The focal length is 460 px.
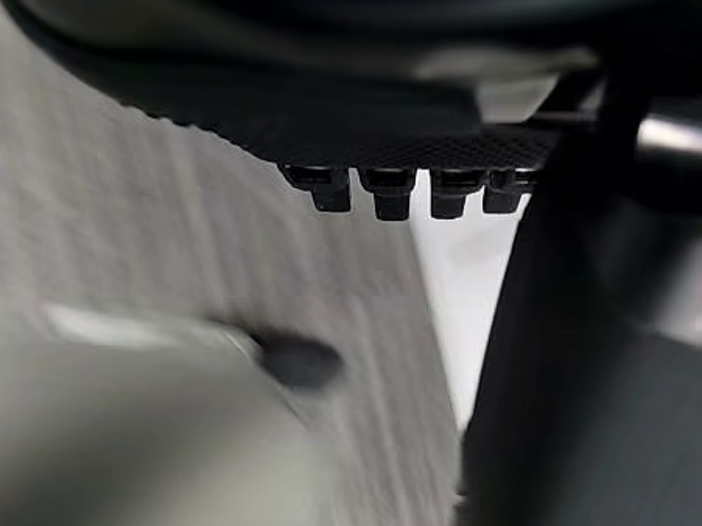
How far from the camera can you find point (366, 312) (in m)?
0.61

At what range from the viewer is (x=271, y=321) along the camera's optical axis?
0.59 metres

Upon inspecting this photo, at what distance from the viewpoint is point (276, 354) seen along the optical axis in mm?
584

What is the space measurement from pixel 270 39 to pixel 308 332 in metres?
0.56

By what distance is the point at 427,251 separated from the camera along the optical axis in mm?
618

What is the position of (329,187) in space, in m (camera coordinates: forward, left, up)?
(0.122, 0.005, 0.019)

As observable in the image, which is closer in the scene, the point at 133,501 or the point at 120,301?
the point at 133,501

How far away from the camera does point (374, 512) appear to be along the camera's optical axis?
1.887ft

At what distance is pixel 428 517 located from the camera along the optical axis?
58.3cm

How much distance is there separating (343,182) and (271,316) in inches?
19.30

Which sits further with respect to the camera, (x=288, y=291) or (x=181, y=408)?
(x=288, y=291)

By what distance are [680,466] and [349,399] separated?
570 millimetres

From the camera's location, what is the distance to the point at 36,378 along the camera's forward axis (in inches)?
6.24

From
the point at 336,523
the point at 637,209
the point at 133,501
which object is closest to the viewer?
the point at 637,209

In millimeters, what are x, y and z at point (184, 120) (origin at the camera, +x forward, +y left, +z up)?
(71, 23, 20)

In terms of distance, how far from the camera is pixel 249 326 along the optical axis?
23.28 inches

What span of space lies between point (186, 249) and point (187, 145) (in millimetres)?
129

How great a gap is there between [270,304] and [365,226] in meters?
0.16

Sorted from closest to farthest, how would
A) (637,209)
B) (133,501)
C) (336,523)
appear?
(637,209)
(133,501)
(336,523)

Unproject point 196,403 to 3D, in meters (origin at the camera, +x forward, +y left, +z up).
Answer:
(0.177, 0.055, -0.052)

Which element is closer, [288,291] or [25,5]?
[25,5]

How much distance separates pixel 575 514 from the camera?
50 mm

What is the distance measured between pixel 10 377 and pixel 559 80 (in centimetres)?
17.5
